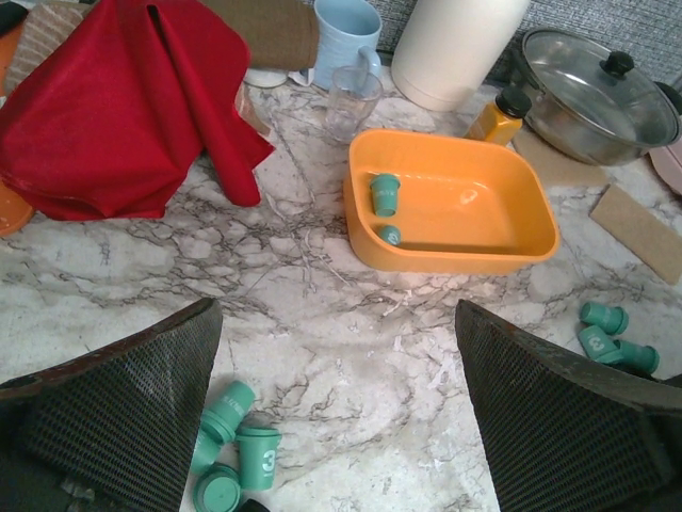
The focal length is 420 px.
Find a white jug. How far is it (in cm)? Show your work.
Pixel: (453, 40)
Edges: (410, 20), (494, 62)
Span in the image = √((494 - 410)² + (62 - 20)²) = 94 px
Physical span ≈ 12.8 cm
Distance = focal length · physical span / span in the image = 420 · 12.8 / 94 = 57.2 cm
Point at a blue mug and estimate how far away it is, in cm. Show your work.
Pixel: (339, 45)
Edges: (319, 44), (377, 45)
Span in the image = √((377 - 319)² + (45 - 44)²) = 58 px
Physical span ≈ 7.3 cm
Distance = focal length · physical span / span in the image = 420 · 7.3 / 58 = 52.9 cm
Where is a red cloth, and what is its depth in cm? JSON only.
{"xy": [104, 128], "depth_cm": 39.0}
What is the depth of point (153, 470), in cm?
9.8
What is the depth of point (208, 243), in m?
0.418
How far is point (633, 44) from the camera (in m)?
0.737
